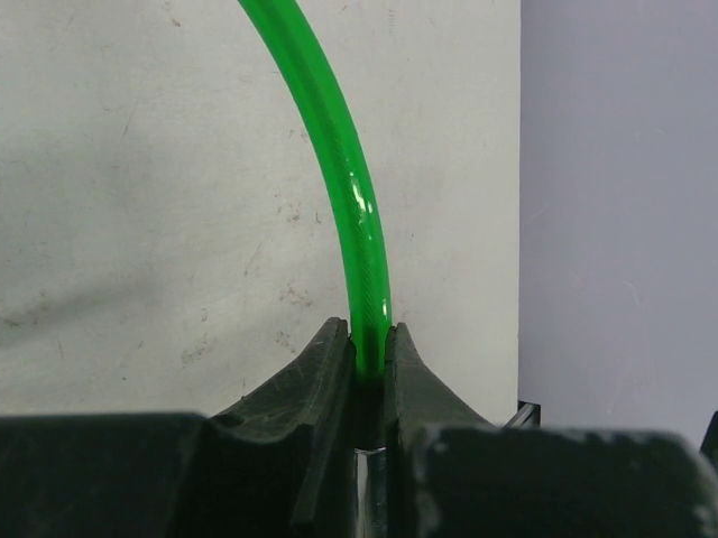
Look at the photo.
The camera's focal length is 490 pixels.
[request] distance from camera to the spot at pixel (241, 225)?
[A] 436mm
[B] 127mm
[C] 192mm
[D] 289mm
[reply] D
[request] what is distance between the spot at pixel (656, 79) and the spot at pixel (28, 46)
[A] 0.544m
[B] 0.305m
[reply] A
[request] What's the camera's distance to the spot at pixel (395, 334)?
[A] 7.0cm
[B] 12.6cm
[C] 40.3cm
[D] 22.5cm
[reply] B
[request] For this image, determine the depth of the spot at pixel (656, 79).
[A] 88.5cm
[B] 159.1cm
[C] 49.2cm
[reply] C
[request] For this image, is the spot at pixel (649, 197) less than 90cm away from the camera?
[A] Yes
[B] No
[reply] A
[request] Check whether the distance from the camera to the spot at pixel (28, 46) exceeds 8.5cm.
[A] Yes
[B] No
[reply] A
